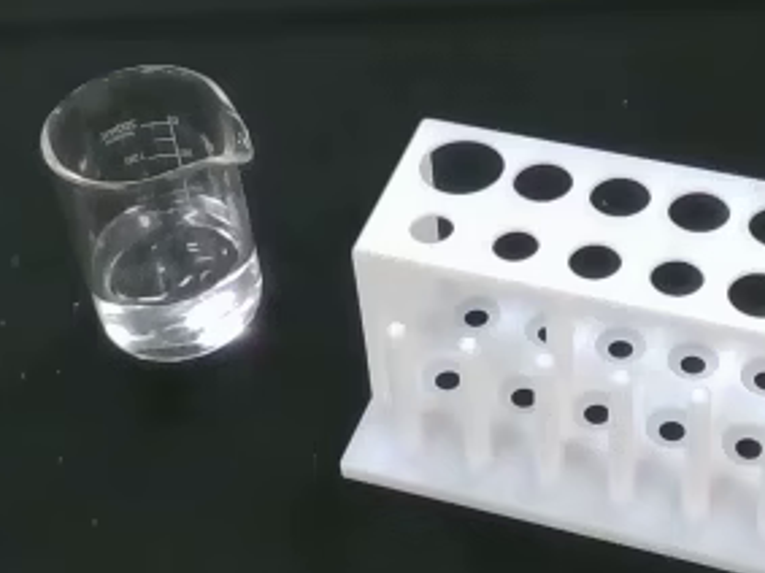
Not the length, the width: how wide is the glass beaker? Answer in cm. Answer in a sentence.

The glass beaker has a width of 6.3cm.

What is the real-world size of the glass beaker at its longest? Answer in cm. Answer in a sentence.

The maximum extent of the glass beaker is roughly 11.3cm.

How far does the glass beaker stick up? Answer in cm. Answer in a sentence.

In this pose, the height of the glass beaker is 9.6cm.

